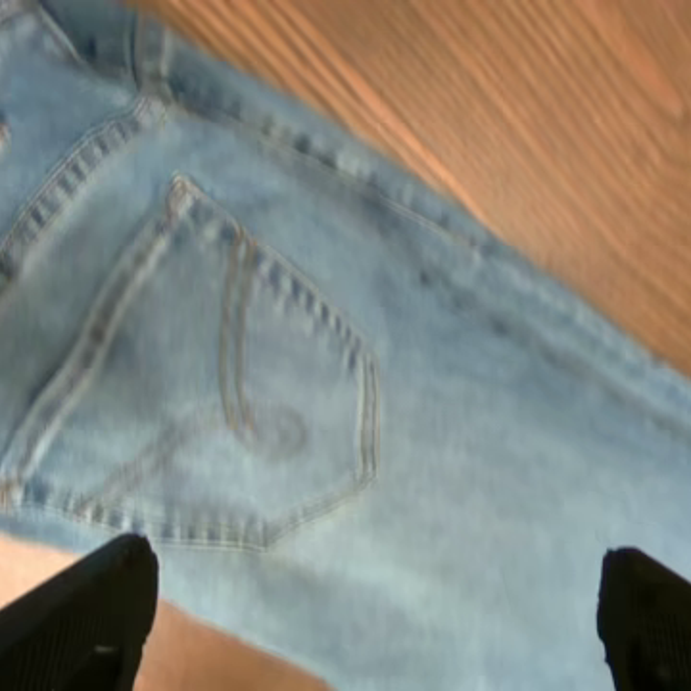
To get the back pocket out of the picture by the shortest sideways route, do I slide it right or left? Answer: left
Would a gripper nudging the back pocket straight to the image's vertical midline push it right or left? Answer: right
